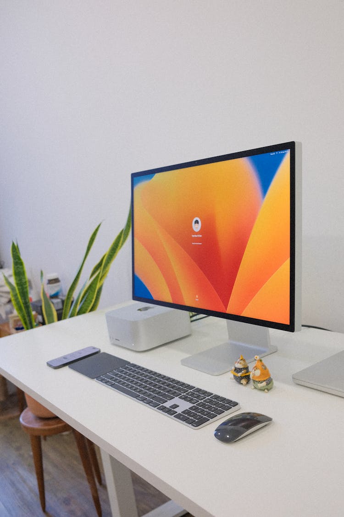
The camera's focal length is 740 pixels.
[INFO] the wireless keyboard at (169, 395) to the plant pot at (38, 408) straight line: 2 feet.
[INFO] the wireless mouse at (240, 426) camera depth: 4 feet.
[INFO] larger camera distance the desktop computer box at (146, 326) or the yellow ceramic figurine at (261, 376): The desktop computer box.
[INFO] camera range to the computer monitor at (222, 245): 5 feet.
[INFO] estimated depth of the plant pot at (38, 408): 7 feet.
